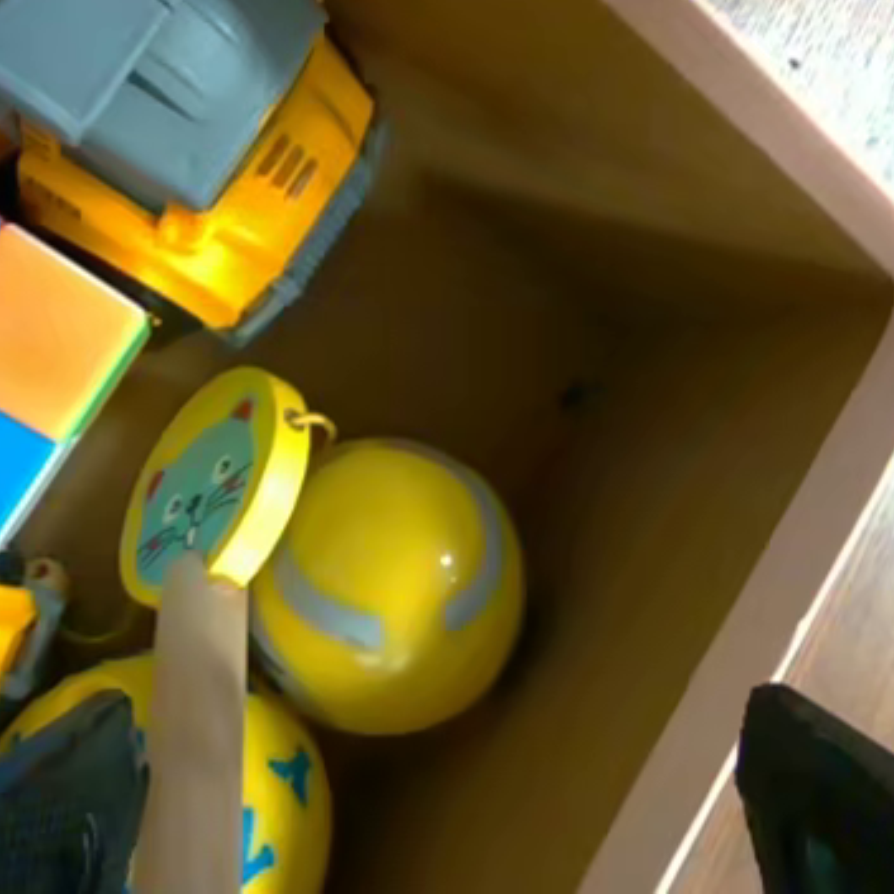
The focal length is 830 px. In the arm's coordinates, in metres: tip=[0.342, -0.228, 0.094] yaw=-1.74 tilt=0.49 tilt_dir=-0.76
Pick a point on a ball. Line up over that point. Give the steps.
Ball: pixel (386, 601)
Going straight down, the gripper lands at: (364, 623)
Error right in the image ≈ 0.003 m
Error up in the image ≈ 0.004 m
Image right, in the arm's axes = (cos(yaw), sin(yaw)) = (cos(-1.74), sin(-1.74)) = (-0.168, -0.986)
Image up, in the arm's axes = (-sin(yaw), cos(yaw)) = (0.986, -0.168)
Move = error right * image right + error up * image up = 0.003 * (-0.168, -0.986) + 0.004 * (0.986, -0.168) = (0.003, -0.004) m
Goal = tip + move = (0.342, -0.228) + (0.003, -0.004) = (0.345, -0.232) m
Distance to move = sqrt(0.003^2 + (-0.004)^2) = 0.005 m
Lined up already (within 0.02 m)? 0.005 < 0.02, so yes
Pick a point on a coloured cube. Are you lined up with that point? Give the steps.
Coloured cube: pixel (36, 335)
Going straight down, the gripper lands at: (364, 623)
Error right in the image ≈ -0.051 m
Error up in the image ≈ 0.047 m
Image right, in the arm's axes = (cos(yaw), sin(yaw)) = (cos(-1.74), sin(-1.74)) = (-0.168, -0.986)
Image up, in the arm's axes = (-sin(yaw), cos(yaw)) = (0.986, -0.168)
Move = error right * image right + error up * image up = -0.051 * (-0.168, -0.986) + 0.047 * (0.986, -0.168) = (0.055, 0.042) m
Goal = tip + move = (0.342, -0.228) + (0.055, 0.042) = (0.397, -0.186) m
Distance to move = sqrt(0.055^2 + 0.042^2) = 0.069 m
Lined up (within 0.02 m)? 0.069 >= 0.02, so no
